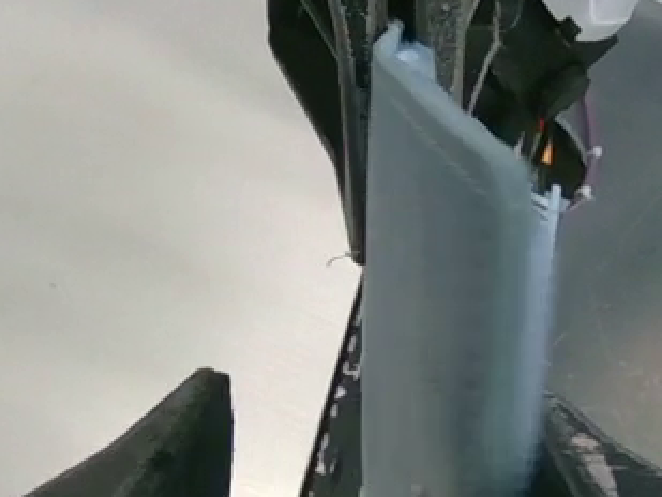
In camera coordinates, pixel (320, 247) has a depth of 61 centimeters.
In this image, pixel (286, 495) is behind pixel (356, 18) by roughly 35 centimeters.
Between pixel (534, 249) and pixel (335, 388), the one that lies farther from the camera is pixel (335, 388).
